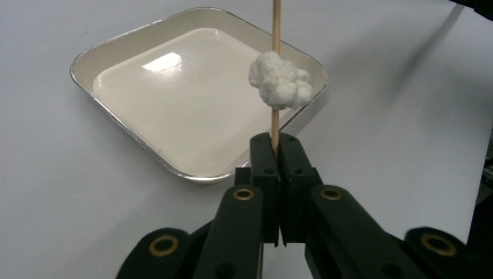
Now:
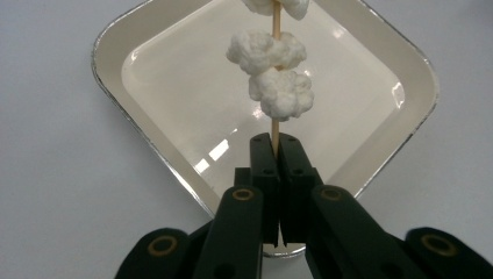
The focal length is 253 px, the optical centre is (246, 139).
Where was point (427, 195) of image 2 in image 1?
[337, 149]
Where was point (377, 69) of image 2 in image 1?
hidden
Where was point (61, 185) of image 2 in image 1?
[33, 157]
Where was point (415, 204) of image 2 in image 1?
[328, 155]
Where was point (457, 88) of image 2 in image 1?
[350, 84]
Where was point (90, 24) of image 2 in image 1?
[72, 59]
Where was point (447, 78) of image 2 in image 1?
[341, 79]
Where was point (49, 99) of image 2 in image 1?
[33, 102]
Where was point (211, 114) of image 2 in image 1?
[162, 105]
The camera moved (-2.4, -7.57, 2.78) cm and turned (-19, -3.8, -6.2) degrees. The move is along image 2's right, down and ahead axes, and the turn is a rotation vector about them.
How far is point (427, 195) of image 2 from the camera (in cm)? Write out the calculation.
Same point in image 1: (337, 149)
Lens distortion: small
Corrected for the turn = (337, 149) rotated by (19, 3.8, 6.2) degrees = (363, 74)
Disparity in y = 74 − 195 = -121 px
Pixels from centre = 74 − 139 = -65 px
Depth = (focal length × move down − pixels from centre × move ahead) / disparity = (253 × (-7.57) − (-65) × 2.78) / (-121) = (-1915.21 − (-180.7)) / (-121) = -1734.51 / (-121) = 14.3 cm
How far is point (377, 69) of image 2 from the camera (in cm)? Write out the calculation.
Same point in image 1: hidden, so can't triangulate
Depth by eye ≈ 16.1 cm
